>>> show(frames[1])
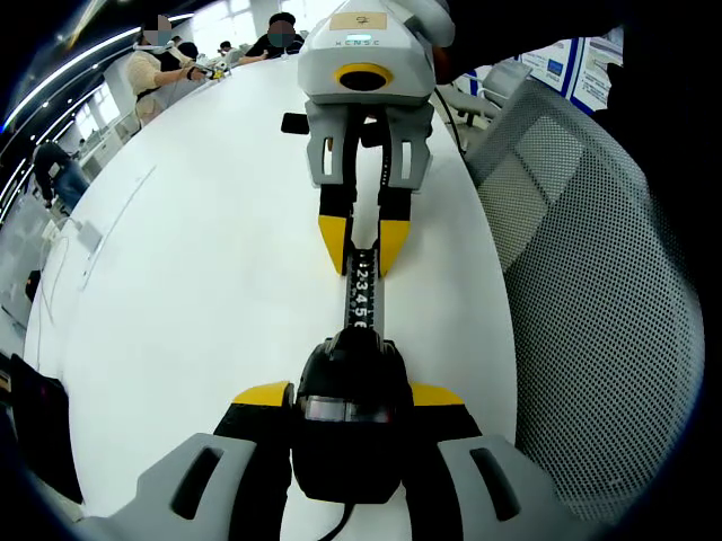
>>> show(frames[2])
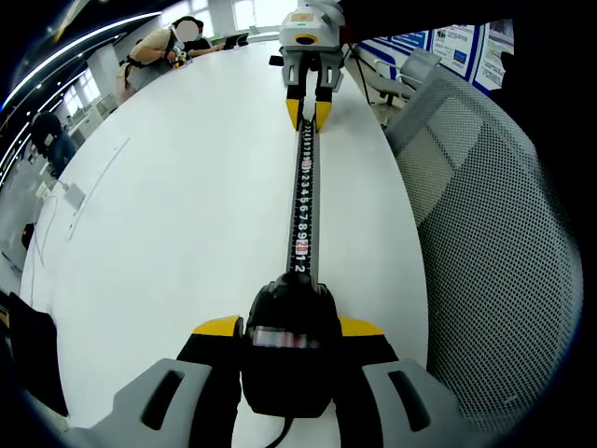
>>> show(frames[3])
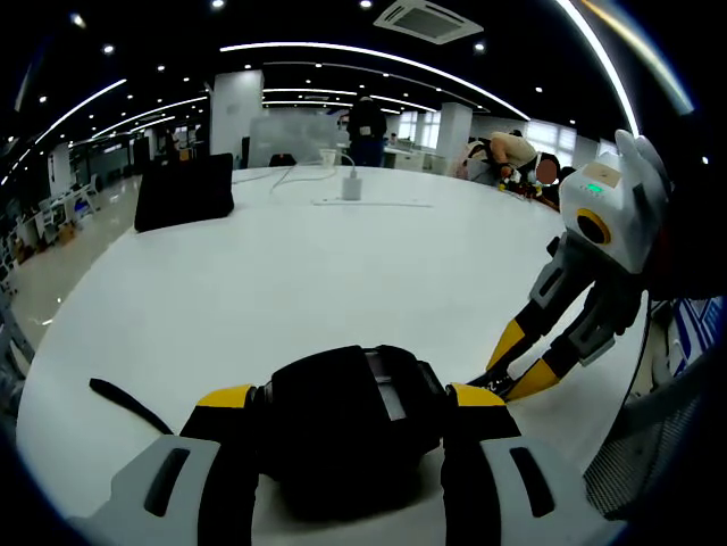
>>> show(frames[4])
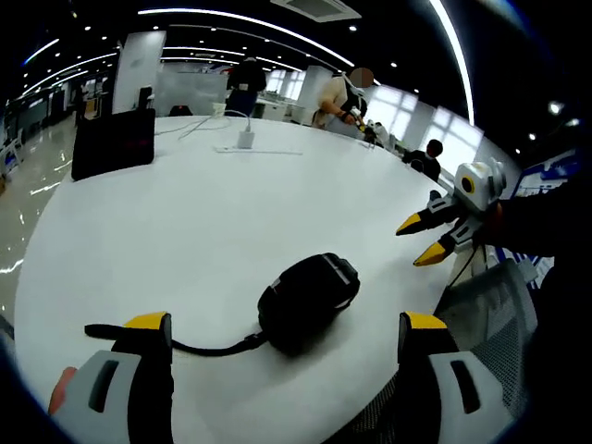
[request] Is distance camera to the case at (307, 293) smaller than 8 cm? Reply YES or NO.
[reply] NO
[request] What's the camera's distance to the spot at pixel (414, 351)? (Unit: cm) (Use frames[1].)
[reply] 16.9 cm
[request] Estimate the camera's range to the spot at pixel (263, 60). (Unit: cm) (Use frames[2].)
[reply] 58.9 cm
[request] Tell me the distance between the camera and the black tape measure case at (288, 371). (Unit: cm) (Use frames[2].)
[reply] 7.0 cm
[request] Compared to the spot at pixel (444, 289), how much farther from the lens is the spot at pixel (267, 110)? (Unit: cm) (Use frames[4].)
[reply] 302.1 cm
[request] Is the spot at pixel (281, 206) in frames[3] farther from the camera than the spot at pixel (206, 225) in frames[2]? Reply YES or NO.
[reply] YES
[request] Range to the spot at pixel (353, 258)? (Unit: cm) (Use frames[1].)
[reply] 19.6 cm
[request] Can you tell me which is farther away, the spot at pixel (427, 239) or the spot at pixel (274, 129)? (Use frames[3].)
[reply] The spot at pixel (274, 129)
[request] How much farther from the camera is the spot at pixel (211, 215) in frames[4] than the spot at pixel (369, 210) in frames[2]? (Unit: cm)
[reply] 7.8 cm
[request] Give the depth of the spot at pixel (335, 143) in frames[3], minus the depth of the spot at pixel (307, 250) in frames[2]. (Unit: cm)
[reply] 92.9 cm
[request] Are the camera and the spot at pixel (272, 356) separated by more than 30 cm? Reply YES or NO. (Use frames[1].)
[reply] NO
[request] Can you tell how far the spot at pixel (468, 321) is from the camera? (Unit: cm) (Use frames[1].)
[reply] 17.7 cm
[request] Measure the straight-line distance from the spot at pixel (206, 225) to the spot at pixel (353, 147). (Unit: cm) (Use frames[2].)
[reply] 22.2 cm
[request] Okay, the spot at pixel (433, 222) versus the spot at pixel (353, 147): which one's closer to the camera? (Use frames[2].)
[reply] The spot at pixel (433, 222)
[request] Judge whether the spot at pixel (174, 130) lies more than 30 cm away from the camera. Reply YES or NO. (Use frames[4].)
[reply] YES
